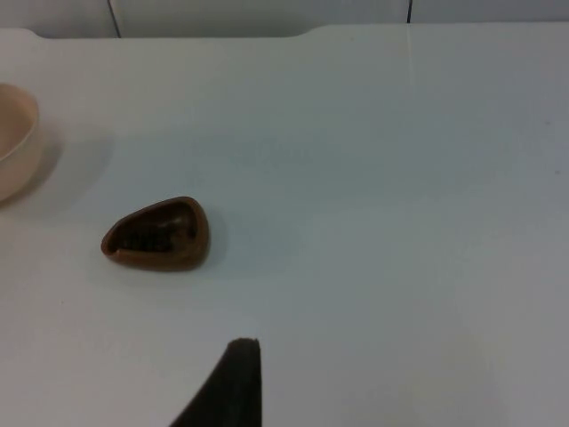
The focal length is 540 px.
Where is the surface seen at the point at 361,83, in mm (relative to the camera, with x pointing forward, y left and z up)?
(646, -93, 173)

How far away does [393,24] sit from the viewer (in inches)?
28.55

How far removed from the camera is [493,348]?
0.416 meters

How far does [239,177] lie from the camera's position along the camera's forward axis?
554 mm

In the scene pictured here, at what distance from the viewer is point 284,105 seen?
0.626m

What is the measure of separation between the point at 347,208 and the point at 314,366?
16.6 centimetres

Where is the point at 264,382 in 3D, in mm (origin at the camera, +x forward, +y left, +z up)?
(409, 14, -115)

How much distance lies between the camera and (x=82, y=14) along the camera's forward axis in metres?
0.745

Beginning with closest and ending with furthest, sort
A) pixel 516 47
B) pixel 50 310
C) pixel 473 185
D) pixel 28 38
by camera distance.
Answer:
pixel 50 310, pixel 473 185, pixel 516 47, pixel 28 38

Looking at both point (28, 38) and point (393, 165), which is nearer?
point (393, 165)

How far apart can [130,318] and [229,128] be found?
0.822 feet

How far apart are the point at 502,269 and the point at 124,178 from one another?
1.226 ft

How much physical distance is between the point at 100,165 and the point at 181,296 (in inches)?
7.86

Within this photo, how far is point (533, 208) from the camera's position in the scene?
0.504m

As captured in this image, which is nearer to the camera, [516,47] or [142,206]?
[142,206]

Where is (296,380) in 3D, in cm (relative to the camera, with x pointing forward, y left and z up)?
(40.8, -1.0, -11.4)

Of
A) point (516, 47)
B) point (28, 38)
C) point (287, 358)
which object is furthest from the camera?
point (28, 38)

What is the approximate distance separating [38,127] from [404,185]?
1.183ft

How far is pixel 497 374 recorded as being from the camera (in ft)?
1.322

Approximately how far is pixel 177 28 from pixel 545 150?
49.9 cm

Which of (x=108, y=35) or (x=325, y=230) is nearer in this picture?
(x=325, y=230)

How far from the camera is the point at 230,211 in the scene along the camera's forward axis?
524 millimetres

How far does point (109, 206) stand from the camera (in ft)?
1.760
